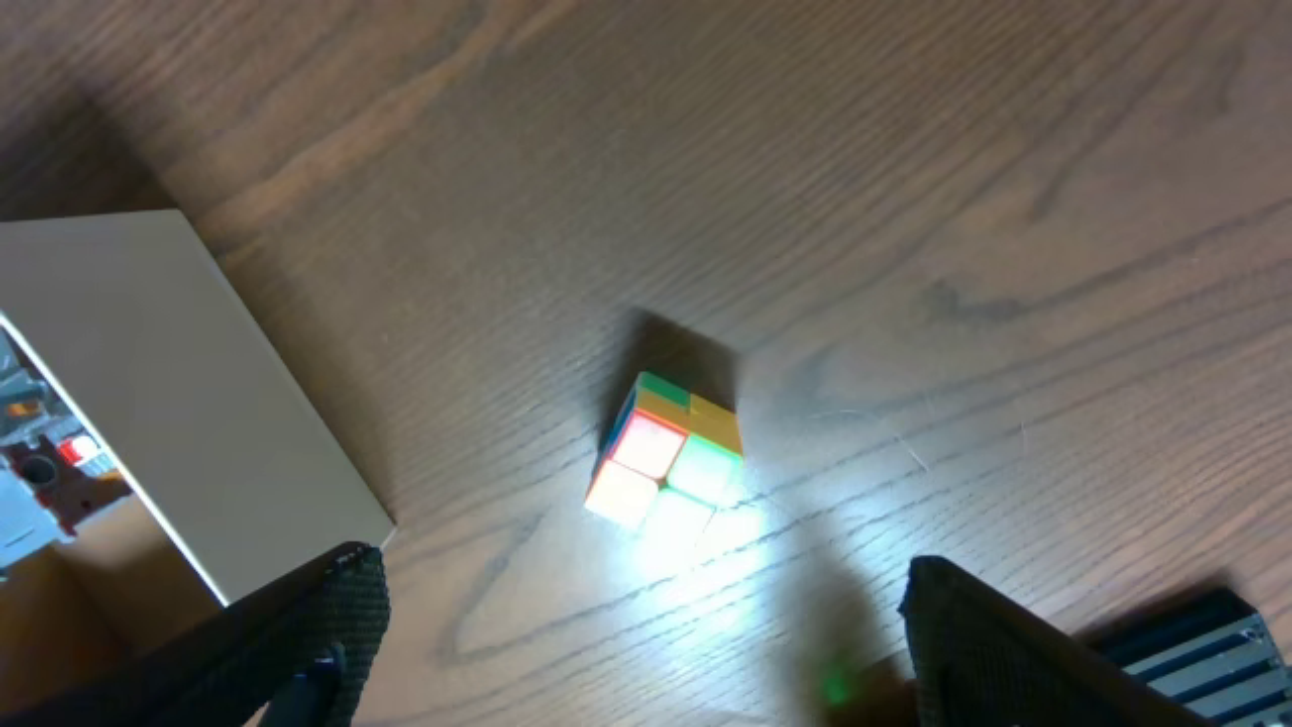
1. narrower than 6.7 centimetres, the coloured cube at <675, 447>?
Yes
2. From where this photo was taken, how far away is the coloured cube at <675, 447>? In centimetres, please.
26.2
